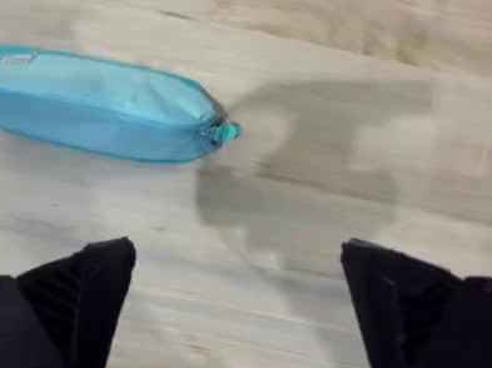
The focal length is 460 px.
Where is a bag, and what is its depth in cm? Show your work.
Location: (120, 110)
Edges: (81, 148), (99, 59)
Apparent size = sqrt((99 - 81)^2 + (148 - 59)^2) = 91 px
True size: about 8.2 cm
Distance from the camera = focal length * true size / apparent size = 460 * 8.2 / 91 = 41.5 cm
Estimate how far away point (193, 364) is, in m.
0.508
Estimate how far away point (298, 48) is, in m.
0.439
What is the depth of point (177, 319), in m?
0.497
